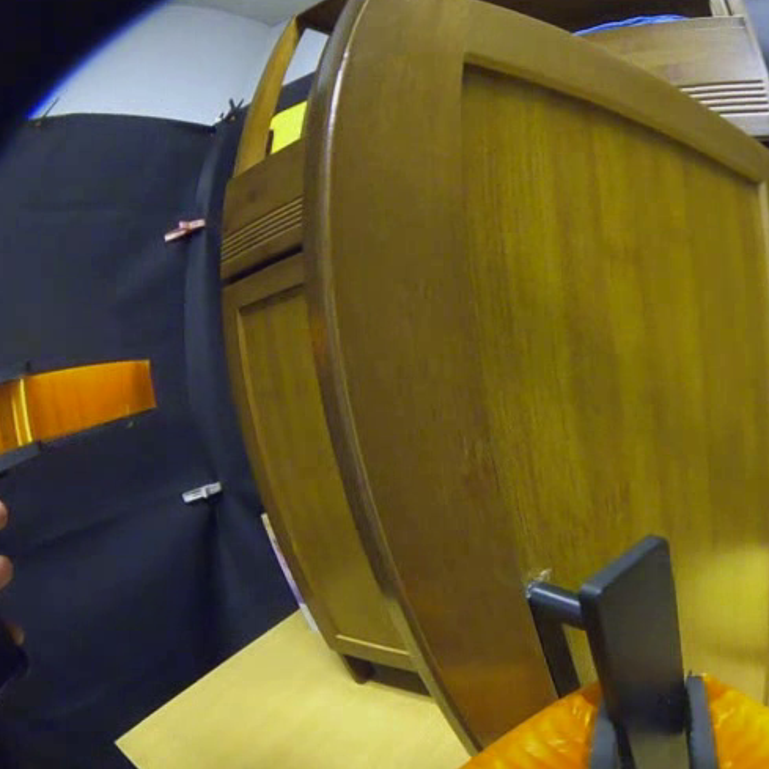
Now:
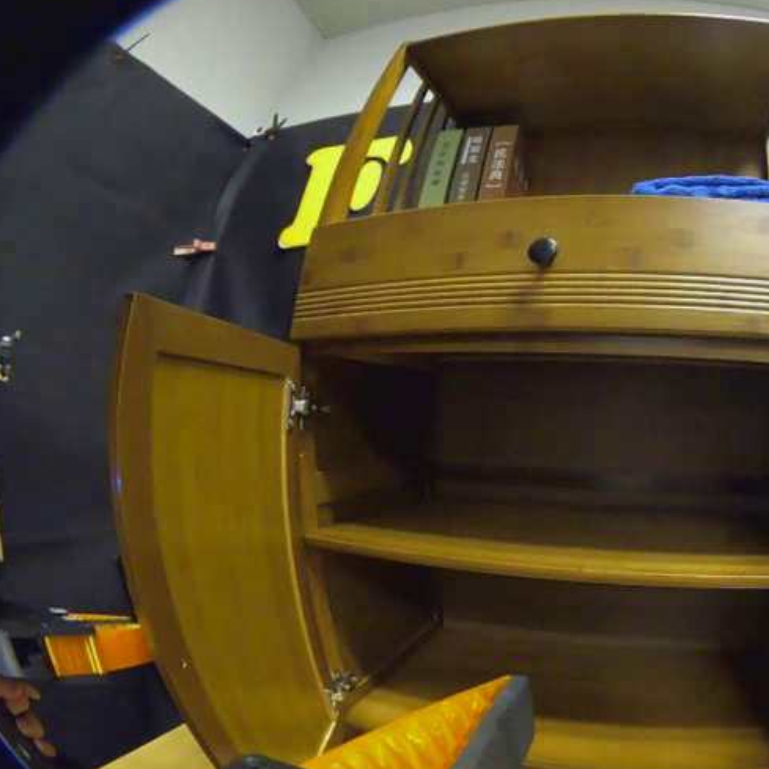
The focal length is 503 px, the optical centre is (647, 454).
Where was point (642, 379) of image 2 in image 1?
hidden
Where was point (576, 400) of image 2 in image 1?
hidden
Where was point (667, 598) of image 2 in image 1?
hidden
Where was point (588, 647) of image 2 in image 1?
hidden
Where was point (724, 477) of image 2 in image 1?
hidden
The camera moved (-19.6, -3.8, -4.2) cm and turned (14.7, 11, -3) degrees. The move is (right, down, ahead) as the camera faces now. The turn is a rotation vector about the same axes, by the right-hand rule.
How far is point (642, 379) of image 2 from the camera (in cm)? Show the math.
In image 1: hidden, so can't triangulate
Depth by eye: about 74.2 cm
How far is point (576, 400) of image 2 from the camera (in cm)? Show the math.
In image 1: hidden, so can't triangulate
Depth by eye: about 74.3 cm
